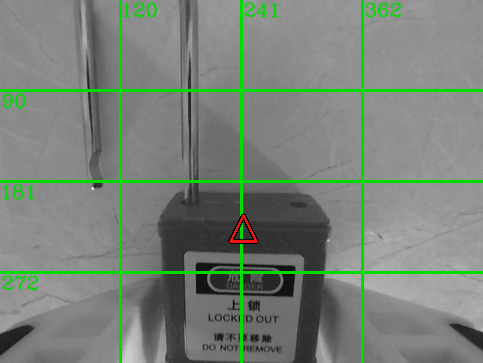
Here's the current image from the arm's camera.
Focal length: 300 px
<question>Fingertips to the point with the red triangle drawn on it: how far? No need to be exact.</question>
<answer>approximately 4 cm</answer>
